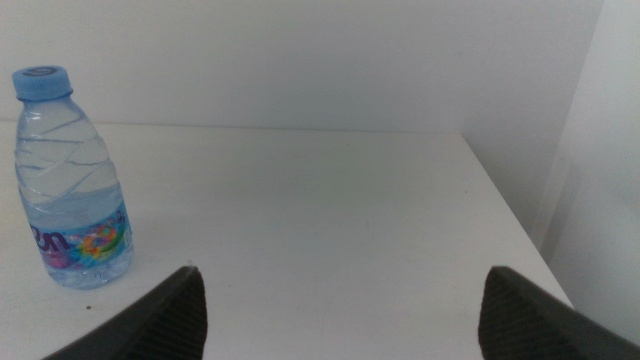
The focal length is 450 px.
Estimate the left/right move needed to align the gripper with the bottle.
left: 177 mm

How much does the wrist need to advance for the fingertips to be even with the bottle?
187 mm

